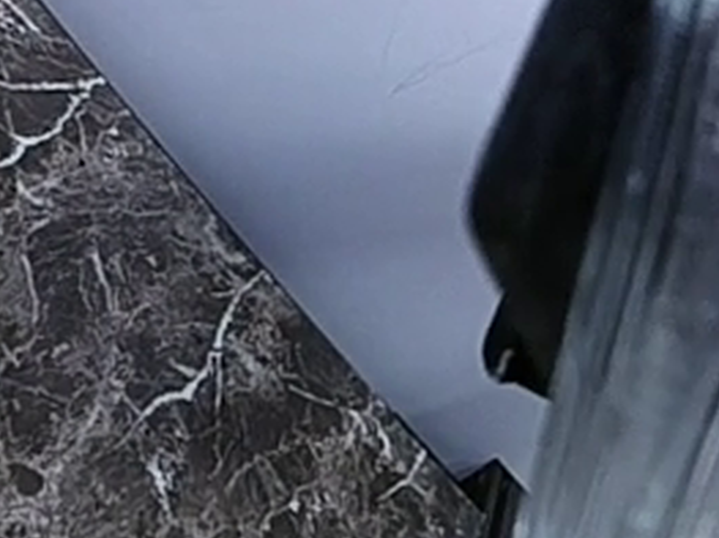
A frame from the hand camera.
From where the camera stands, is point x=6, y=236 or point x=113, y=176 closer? point x=6, y=236
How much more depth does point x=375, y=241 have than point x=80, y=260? 201 millimetres
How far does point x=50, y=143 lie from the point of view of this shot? 533 millimetres
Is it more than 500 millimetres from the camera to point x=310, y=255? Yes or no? yes
